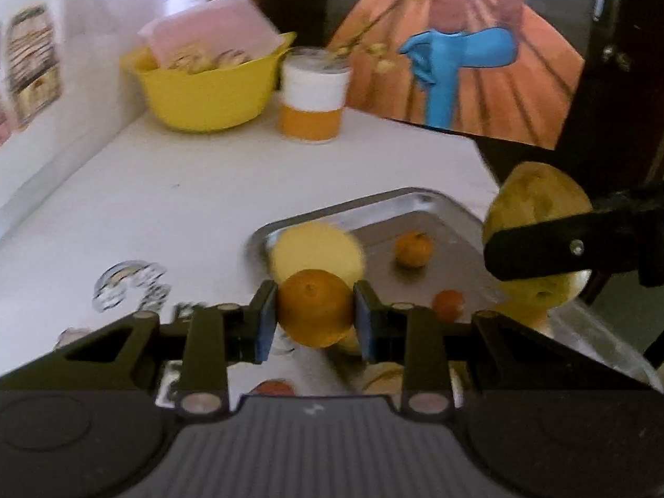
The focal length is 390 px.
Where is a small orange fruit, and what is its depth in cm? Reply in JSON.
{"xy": [414, 250], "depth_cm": 28.5}
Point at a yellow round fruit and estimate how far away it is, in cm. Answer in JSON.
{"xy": [317, 252], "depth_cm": 23.6}
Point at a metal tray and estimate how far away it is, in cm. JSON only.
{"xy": [416, 200], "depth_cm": 36.1}
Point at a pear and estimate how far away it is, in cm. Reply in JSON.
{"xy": [539, 208], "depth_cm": 12.4}
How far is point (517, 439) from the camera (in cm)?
4.5
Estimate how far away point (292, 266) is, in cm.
23.7
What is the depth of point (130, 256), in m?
0.276
